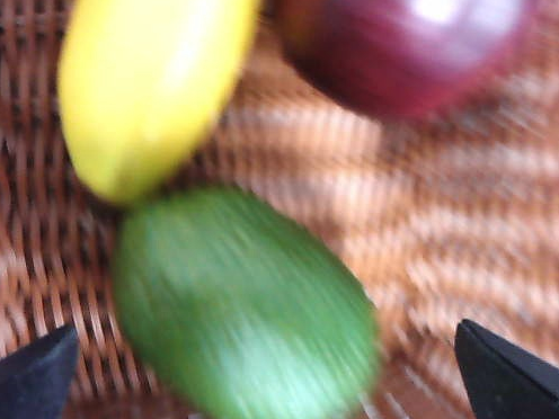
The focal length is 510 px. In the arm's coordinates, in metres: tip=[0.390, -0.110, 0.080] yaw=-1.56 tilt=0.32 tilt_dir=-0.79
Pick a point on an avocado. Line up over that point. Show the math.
Avocado: at (243, 313)
Spot straight below the gripper: (272, 336)
Offset right in the picture ~ -0.008 m
Offset up in the picture ~ 0.007 m
Picture right, in the arm's axes = (cos(yaw), sin(yaw)) = (cos(-1.56), sin(-1.56)) = (0.011, -1.000)
Picture up, in the arm's axes = (-sin(yaw), cos(yaw)) = (1.000, 0.011)
Move = offset right * picture right + offset up * picture up = -0.008 * (0.011, -1.000) + 0.007 * (1.000, 0.011) = (0.007, 0.008) m
Target = tip + move = (0.390, -0.110) + (0.007, 0.008) = (0.397, -0.102) m
Distance to move = sqrt(0.007**2 + 0.008**2) = 0.011 m
Lined up before moving (within 0.02 m)? 0.011 < 0.02, so yes
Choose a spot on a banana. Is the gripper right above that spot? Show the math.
Banana: at (153, 43)
Spot straight below the gripper: (272, 336)
Offset right in the picture ~ -0.025 m
Offset up in the picture ~ 0.068 m
Picture right, in the arm's axes = (cos(yaw), sin(yaw)) = (cos(-1.56), sin(-1.56)) = (0.011, -1.000)
Picture up, in the arm's axes = (-sin(yaw), cos(yaw)) = (1.000, 0.011)
Move = offset right * picture right + offset up * picture up = -0.025 * (0.011, -1.000) + 0.068 * (1.000, 0.011) = (0.068, 0.026) m
Target = tip + move = (0.390, -0.110) + (0.068, 0.026) = (0.458, -0.084) m
Distance to move = sqrt(0.068**2 + 0.026**2) = 0.073 m
Lined up (within 0.02 m)? 0.073 >= 0.02, so no
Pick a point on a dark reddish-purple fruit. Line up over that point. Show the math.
Dark reddish-purple fruit: at (413, 16)
Spot straight below the gripper: (272, 336)
Offset right in the picture ~ 0.029 m
Offset up in the picture ~ 0.073 m
Picture right, in the arm's axes = (cos(yaw), sin(yaw)) = (cos(-1.56), sin(-1.56)) = (0.011, -1.000)
Picture up, in the arm's axes = (-sin(yaw), cos(yaw)) = (1.000, 0.011)
Move = offset right * picture right + offset up * picture up = 0.029 * (0.011, -1.000) + 0.073 * (1.000, 0.011) = (0.073, -0.028) m
Target = tip + move = (0.390, -0.110) + (0.073, -0.028) = (0.463, -0.138) m
Distance to move = sqrt(0.073**2 + (-0.028)**2) = 0.078 m
Lined up before moving (within 0.02 m)? 0.078 >= 0.02, so no
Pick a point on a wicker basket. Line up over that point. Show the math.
Wicker basket: at (462, 202)
Spot straight below the gripper: (272, 336)
Offset right in the picture ~ 0.072 m
Offset up in the picture ~ 0.026 m
Picture right, in the arm's axes = (cos(yaw), sin(yaw)) = (cos(-1.56), sin(-1.56)) = (0.011, -1.000)
Picture up, in the arm's axes = (-sin(yaw), cos(yaw)) = (1.000, 0.011)
Move = offset right * picture right + offset up * picture up = 0.072 * (0.011, -1.000) + 0.026 * (1.000, 0.011) = (0.027, -0.072) m
Target = tip + move = (0.390, -0.110) + (0.027, -0.072) = (0.417, -0.182) m
Distance to move = sqrt(0.027**2 + (-0.072)**2) = 0.077 m
Lined up before moving (within 0.02 m)? 0.077 >= 0.02, so no
